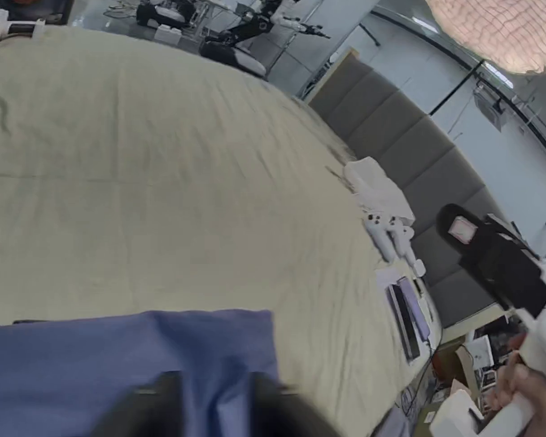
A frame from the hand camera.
The camera's distance to the point at (x=328, y=105) comes out to 44in.
The point at (x=227, y=236) has a depth from the camera of 12in.
Of the point at (x=397, y=94) and the point at (x=71, y=231), nearest the camera position is the point at (x=71, y=231).
The real-world distance between the point at (x=227, y=236) and the point at (x=312, y=286) is approximately 6in.
When the point at (x=70, y=64) and the point at (x=293, y=322) are compared by distance to the camera, the closer is the point at (x=293, y=322).
The camera depth at the point at (x=312, y=286) is 14in.
Taking depth into account, the point at (x=293, y=322) and the point at (x=397, y=94) are 39in apart.
